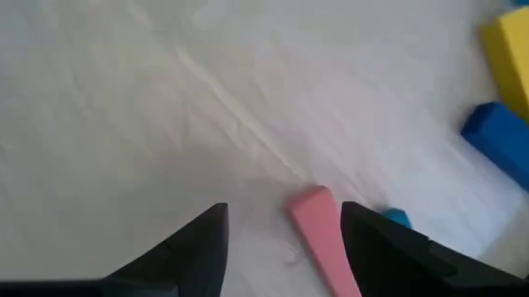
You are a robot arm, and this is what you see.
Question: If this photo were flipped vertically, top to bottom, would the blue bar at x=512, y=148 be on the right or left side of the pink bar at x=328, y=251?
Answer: Right

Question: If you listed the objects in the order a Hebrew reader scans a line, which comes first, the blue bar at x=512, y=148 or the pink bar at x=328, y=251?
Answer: The blue bar

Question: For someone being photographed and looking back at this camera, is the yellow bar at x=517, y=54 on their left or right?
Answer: Left

